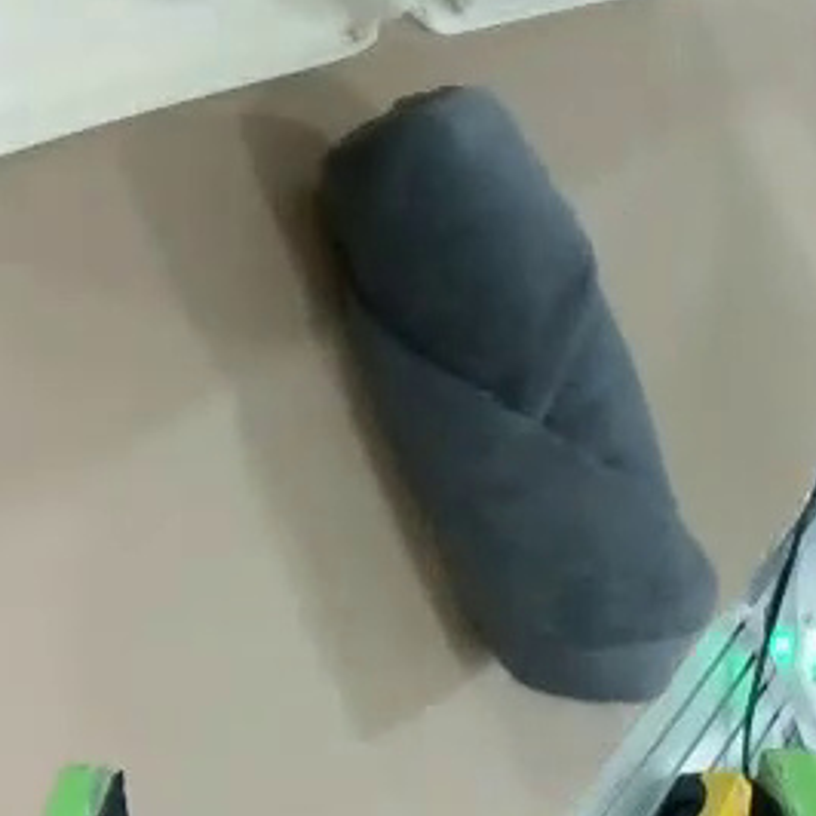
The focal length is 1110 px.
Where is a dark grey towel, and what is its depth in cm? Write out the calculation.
Position in the image: (492, 351)
Opposite edges: (400, 106), (622, 698)
Span in pixels = √((622 − 400)² + (698 − 106)²) = 632 px
Real span ≈ 21.4 cm
Distance = focal length × real span / span in pixels = 1110 × 21.4 / 632 = 37.6 cm
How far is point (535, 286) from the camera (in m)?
0.361
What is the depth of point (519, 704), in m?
0.439
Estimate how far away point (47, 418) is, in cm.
31.5
